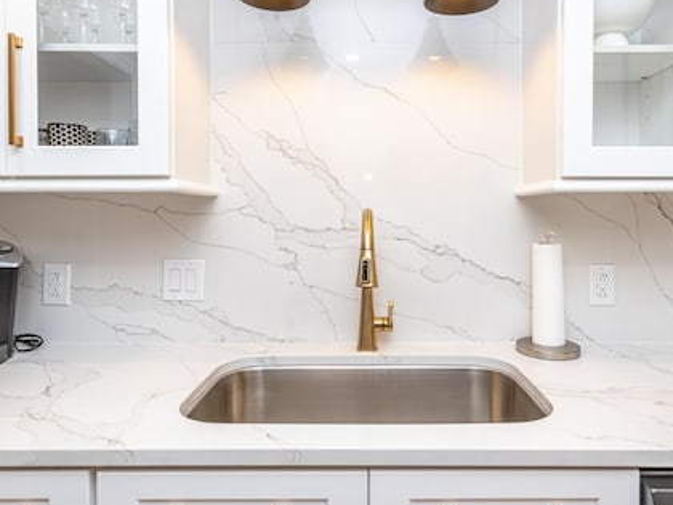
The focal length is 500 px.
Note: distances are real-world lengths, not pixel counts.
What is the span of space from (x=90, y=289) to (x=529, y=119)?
1.32 m

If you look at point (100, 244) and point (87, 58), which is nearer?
point (87, 58)

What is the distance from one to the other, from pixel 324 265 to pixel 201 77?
24.2 inches

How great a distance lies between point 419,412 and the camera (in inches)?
52.9

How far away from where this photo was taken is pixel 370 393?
4.47 feet

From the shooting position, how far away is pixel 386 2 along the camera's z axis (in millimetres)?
1362

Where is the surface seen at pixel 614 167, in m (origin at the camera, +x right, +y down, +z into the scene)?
(0.62, -0.19, 1.05)

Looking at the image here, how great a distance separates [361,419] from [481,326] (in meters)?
0.42

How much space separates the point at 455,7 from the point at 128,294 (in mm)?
1178

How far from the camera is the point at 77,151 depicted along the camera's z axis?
1.13m

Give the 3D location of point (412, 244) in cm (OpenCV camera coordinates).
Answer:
(22, -3, 143)

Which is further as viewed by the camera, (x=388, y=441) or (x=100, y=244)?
(x=100, y=244)

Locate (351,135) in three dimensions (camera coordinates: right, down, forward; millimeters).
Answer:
(46, -337, 1406)

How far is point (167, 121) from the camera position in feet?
3.70

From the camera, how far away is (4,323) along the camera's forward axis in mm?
1330

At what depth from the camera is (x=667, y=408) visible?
3.14 feet

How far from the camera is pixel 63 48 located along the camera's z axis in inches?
45.3

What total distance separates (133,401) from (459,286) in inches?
34.2

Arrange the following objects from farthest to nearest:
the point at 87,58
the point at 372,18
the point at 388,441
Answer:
the point at 372,18 → the point at 87,58 → the point at 388,441

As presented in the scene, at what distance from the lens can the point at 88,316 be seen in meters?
1.50

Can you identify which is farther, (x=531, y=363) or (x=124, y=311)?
(x=124, y=311)

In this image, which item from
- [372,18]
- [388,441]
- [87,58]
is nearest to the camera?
[388,441]

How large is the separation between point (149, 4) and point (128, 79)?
0.17 metres
